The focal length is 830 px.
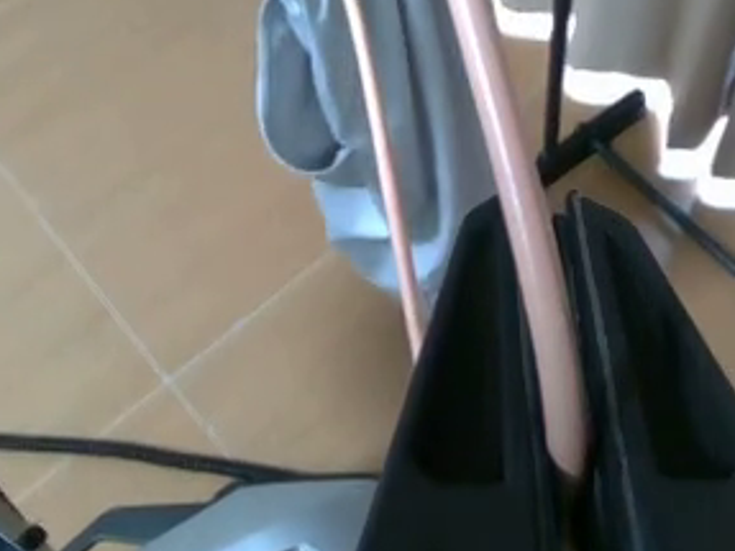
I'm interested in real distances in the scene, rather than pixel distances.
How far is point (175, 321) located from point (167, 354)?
4.8cm

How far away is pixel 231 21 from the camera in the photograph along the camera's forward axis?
4.630 ft

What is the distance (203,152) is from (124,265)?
0.681 feet

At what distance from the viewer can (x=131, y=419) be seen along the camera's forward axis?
1137 millimetres

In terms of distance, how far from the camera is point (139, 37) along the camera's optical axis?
1438 mm

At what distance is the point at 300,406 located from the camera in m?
1.10

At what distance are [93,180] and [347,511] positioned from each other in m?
0.76

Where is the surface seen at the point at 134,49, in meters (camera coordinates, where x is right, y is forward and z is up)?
(-0.375, 1.429, 0.371)

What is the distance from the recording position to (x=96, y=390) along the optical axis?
1.17m

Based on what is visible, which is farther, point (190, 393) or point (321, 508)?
point (190, 393)

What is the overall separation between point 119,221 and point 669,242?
2.605ft

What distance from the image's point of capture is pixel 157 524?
848 millimetres

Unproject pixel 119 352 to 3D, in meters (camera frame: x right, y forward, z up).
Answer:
(-0.328, 1.186, -0.104)

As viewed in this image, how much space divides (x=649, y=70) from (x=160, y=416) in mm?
791

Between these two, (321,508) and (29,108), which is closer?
(321,508)

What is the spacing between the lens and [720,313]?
1.05m

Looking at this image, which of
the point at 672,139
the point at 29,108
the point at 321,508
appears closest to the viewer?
the point at 321,508

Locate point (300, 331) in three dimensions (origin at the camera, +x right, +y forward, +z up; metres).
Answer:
(-0.083, 1.148, -0.076)

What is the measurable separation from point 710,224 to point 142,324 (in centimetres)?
79.5

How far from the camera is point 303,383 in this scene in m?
1.11

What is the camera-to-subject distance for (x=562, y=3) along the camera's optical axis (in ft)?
3.46

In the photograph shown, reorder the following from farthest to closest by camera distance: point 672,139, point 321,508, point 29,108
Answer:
point 29,108
point 672,139
point 321,508
